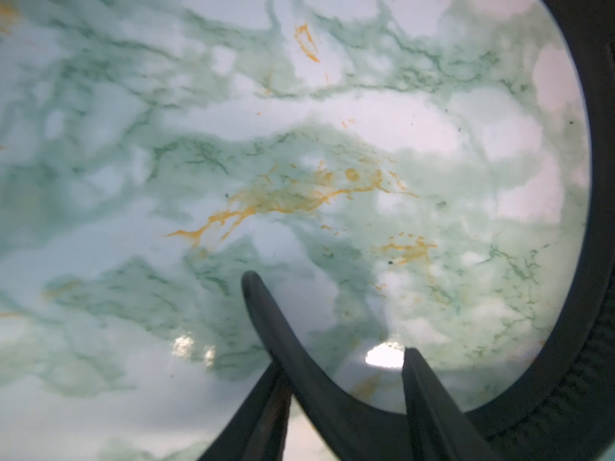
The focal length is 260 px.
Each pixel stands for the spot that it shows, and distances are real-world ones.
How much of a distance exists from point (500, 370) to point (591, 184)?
0.093 meters

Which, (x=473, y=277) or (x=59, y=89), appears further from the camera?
(x=473, y=277)

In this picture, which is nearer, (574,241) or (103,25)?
(103,25)

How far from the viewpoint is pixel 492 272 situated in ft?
0.349

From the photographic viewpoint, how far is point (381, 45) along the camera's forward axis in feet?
0.295

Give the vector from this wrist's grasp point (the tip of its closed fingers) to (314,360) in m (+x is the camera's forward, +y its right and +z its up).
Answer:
(0.005, -0.010, 0.000)

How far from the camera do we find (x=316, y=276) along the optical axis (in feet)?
0.322

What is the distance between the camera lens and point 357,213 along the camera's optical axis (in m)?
0.097

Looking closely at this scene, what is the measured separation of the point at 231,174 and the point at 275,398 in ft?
0.219

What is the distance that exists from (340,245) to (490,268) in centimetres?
6.9

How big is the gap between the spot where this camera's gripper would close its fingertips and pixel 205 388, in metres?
0.049

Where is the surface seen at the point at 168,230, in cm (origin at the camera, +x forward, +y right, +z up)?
(9.1, -4.4, 0.0)

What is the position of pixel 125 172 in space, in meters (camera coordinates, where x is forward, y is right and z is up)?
(0.088, -0.056, 0.017)

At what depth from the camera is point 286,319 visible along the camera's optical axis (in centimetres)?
9.9

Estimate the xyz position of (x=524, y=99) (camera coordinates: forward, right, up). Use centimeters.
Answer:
(9.8, 9.3, 5.3)

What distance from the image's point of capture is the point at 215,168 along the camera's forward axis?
0.090 meters

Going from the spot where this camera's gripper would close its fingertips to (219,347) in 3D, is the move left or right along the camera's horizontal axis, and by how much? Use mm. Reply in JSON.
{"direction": "left", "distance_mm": 43}

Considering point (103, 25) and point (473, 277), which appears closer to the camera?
point (103, 25)

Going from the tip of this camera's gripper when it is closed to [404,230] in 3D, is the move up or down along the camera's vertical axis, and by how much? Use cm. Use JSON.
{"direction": "up", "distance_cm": 4.6}

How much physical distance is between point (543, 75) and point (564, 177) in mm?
45

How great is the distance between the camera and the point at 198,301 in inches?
3.75

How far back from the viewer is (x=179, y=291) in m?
0.094

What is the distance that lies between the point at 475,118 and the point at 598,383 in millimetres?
108

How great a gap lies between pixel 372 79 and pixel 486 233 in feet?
0.253

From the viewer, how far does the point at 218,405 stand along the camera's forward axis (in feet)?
0.330
